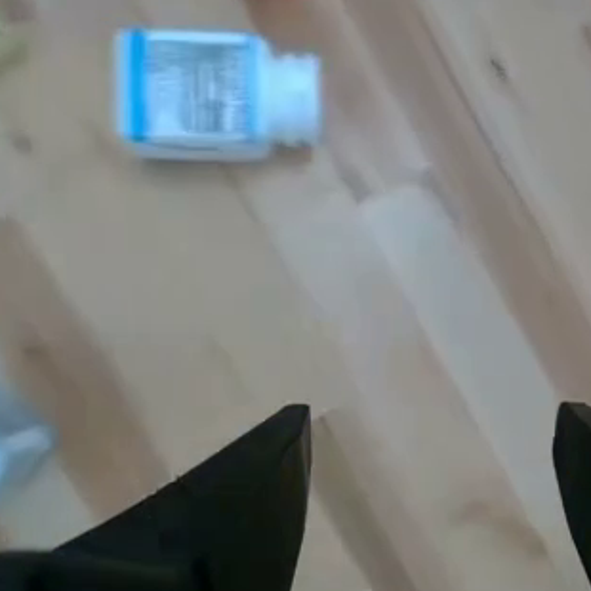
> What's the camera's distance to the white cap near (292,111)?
268 millimeters
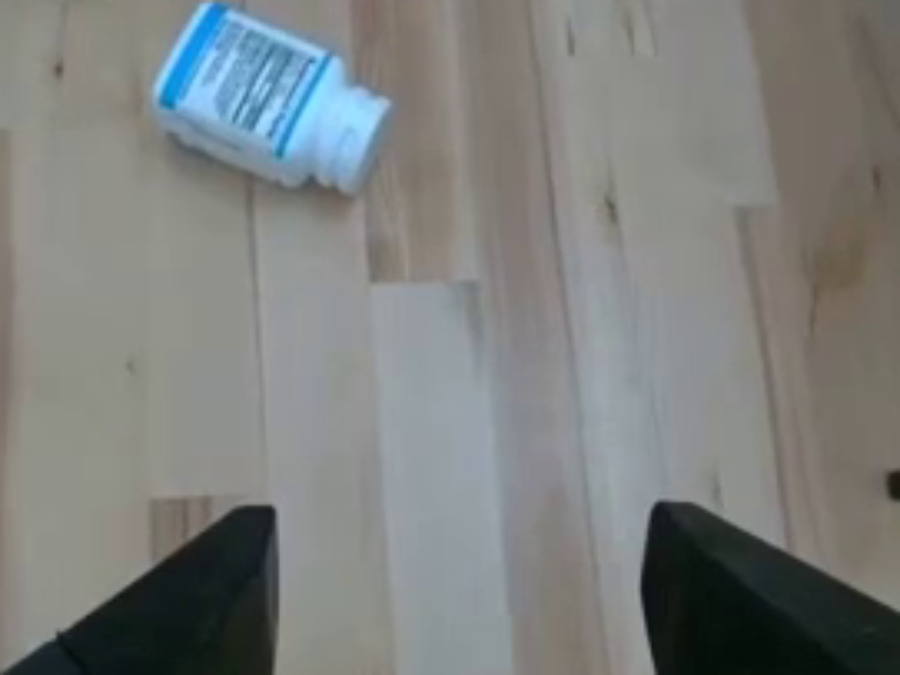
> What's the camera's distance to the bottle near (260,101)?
401 millimeters
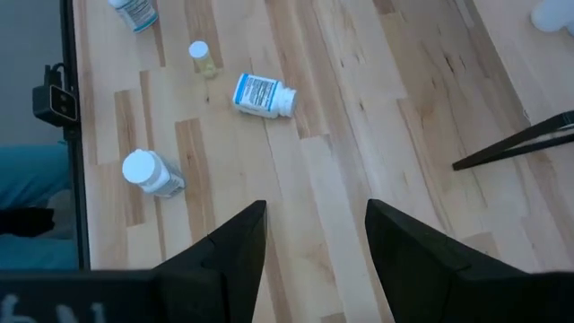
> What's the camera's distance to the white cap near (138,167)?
337 millimeters
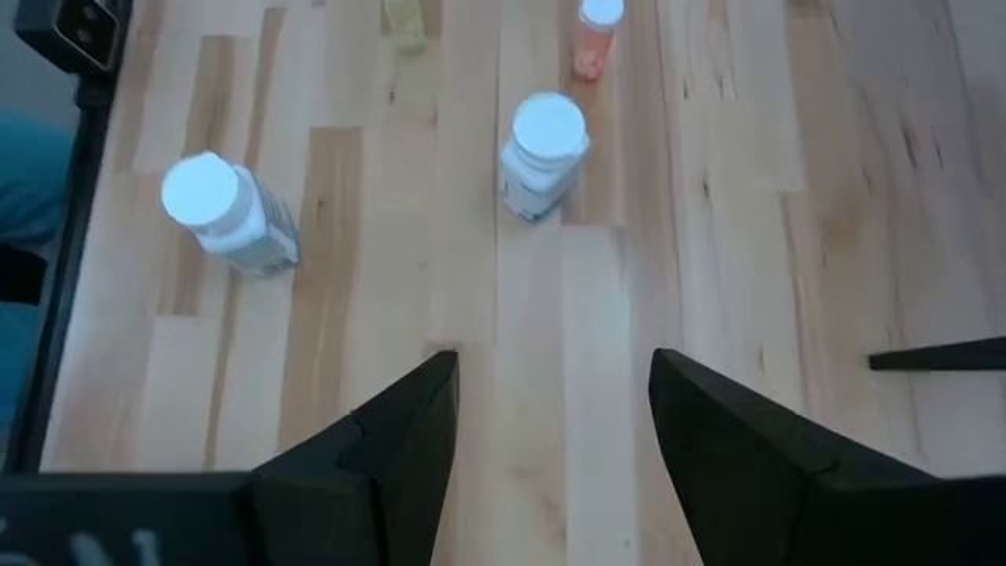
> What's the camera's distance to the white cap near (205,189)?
261 millimeters
